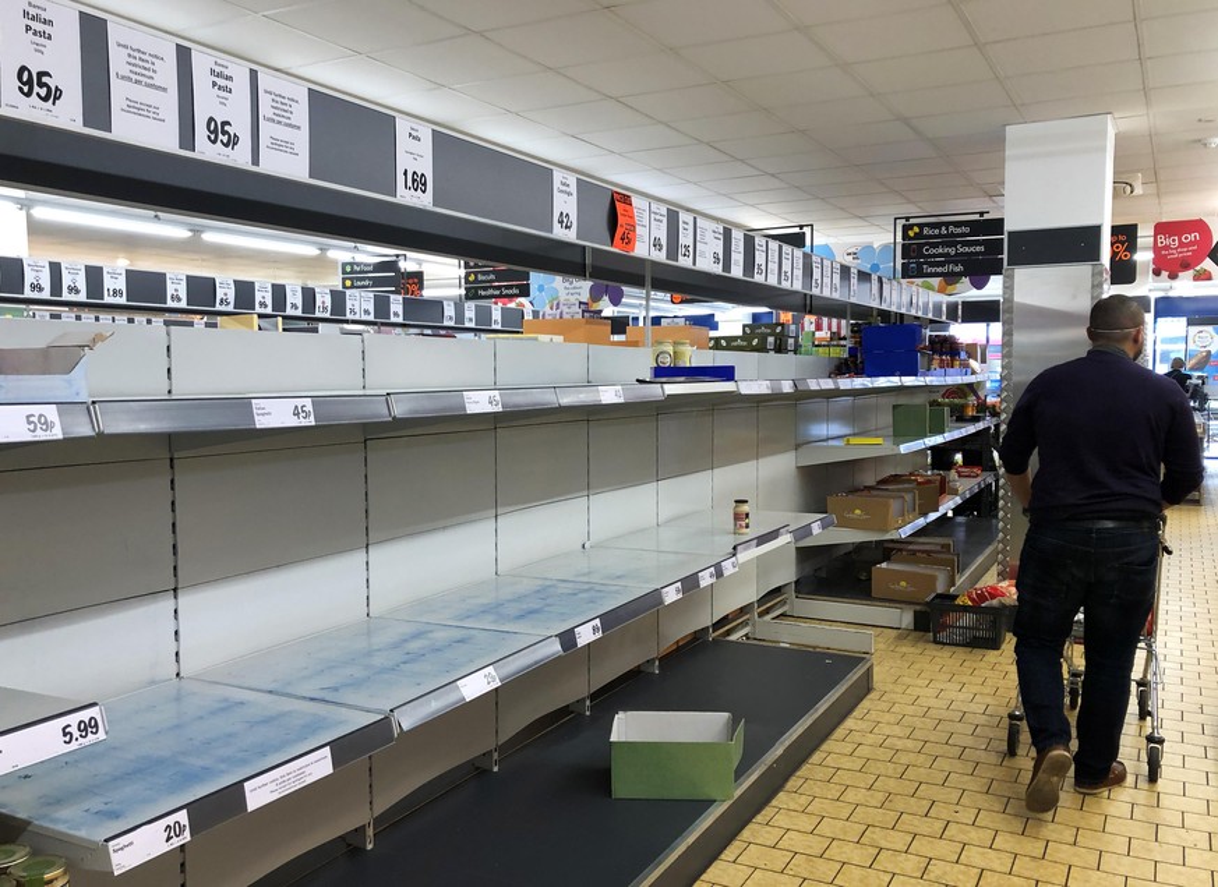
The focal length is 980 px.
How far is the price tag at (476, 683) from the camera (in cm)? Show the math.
Endpoints: (459, 692), (498, 674)
True size ≈ 10.1 cm
Size in pixels = √((498 − 459)² + (692 − 674)²) = 43 px
Distance from the camera = focal length × true size ÷ size in pixels = 980 × 10.1 ÷ 43 = 230.2 cm
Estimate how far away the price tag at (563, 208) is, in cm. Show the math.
Endpoints: (564, 171), (564, 238)
True size ≈ 26.7 cm
Size in pixels = 238 − 171 = 67 px
Distance from the camera = focal length × true size ÷ size in pixels = 980 × 26.7 ÷ 67 = 390.5 cm
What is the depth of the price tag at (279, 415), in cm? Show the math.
Endpoints: (252, 414), (314, 412)
True size ≈ 12.5 cm
Size in pixels = √((314 − 252)² + (414 − 412)²) = 62 px
Distance from the camera = focal length × true size ÷ size in pixels = 980 × 12.5 ÷ 62 = 197.6 cm
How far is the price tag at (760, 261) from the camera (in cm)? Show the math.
Endpoints: (760, 236), (760, 281)
True size ≈ 27.4 cm
Size in pixels = 281 − 236 = 45 px
Distance from the camera = focal length × true size ÷ size in pixels = 980 × 27.4 ÷ 45 = 596.7 cm
